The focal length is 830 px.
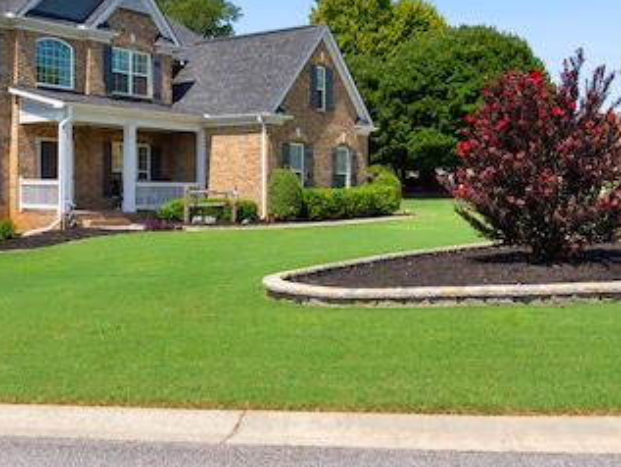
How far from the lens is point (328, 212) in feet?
96.5

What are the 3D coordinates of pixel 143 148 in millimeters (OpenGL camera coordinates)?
(-6180, 3154, -30320)

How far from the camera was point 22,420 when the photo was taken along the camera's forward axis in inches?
251

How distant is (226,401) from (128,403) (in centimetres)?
79

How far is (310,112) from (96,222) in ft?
33.9

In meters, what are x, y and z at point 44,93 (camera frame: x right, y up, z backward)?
(-8.17, 4.28, -24.65)

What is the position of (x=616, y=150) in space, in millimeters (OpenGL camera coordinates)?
(4222, 1177, -11935)

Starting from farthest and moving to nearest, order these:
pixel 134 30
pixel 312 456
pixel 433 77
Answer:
pixel 433 77
pixel 134 30
pixel 312 456

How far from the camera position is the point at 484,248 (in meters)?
14.3

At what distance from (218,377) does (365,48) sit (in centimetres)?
5558

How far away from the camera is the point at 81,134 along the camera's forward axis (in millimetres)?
26717

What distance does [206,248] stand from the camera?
59.7 feet

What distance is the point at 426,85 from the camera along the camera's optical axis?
4639 centimetres

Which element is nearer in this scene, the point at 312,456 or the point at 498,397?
the point at 312,456

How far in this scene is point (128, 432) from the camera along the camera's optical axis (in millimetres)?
6116

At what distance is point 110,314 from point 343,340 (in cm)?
332

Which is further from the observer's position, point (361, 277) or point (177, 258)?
point (177, 258)

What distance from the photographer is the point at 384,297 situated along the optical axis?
1033cm

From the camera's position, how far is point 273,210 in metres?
27.8

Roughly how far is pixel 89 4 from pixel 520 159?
19759mm

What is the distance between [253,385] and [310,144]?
25.0m

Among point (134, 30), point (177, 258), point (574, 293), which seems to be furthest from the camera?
point (134, 30)

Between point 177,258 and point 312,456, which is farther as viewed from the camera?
point 177,258
